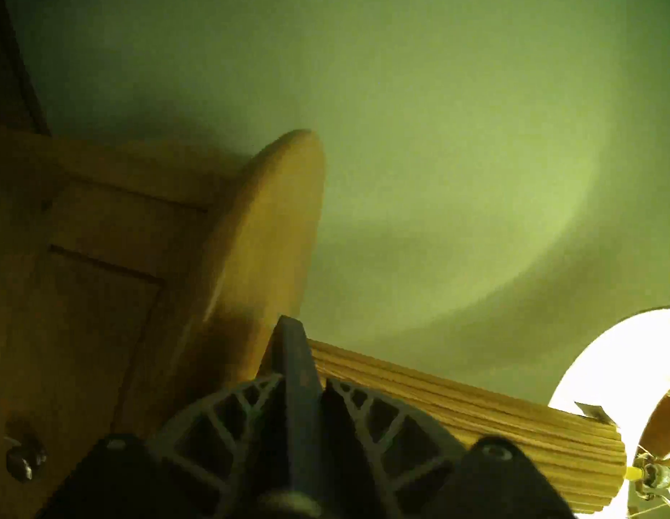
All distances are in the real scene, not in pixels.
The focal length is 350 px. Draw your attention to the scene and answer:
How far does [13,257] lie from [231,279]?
5.16 inches

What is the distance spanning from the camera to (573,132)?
1.453 feet

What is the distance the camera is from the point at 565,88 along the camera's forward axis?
1.335ft

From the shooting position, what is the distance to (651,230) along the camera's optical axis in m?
0.506

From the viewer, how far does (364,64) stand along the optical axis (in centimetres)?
44.9

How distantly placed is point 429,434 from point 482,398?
1.081 ft

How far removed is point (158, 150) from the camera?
0.235 metres

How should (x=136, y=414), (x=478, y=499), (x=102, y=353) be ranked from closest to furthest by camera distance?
1. (x=478, y=499)
2. (x=136, y=414)
3. (x=102, y=353)

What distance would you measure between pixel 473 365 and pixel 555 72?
30.40 inches

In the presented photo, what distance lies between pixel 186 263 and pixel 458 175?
1.561 feet

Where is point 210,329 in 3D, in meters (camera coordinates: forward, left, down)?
(0.147, 0.054, 0.030)

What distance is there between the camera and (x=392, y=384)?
35.7cm

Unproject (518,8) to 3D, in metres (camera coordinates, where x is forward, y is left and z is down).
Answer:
(0.359, -0.207, -0.282)

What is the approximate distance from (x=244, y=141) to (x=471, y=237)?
418 millimetres

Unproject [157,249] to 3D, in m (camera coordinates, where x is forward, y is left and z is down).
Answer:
(0.175, 0.092, -0.006)

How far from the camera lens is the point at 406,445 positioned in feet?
0.288

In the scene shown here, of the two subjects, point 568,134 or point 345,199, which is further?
point 345,199

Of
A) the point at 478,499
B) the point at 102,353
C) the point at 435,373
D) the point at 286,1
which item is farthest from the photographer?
the point at 435,373

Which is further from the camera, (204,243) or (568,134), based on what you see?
(568,134)

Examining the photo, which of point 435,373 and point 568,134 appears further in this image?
point 435,373

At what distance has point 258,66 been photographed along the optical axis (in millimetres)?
478

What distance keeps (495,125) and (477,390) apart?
34.1 cm

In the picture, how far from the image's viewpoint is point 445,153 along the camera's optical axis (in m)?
0.516
